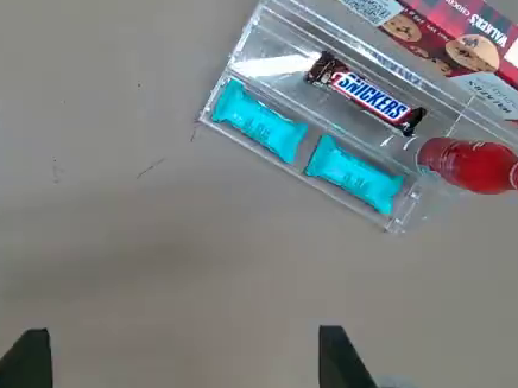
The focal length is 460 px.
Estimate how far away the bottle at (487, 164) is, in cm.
43.3
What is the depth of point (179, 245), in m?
0.65
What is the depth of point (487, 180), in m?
0.42
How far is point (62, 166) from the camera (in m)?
0.63
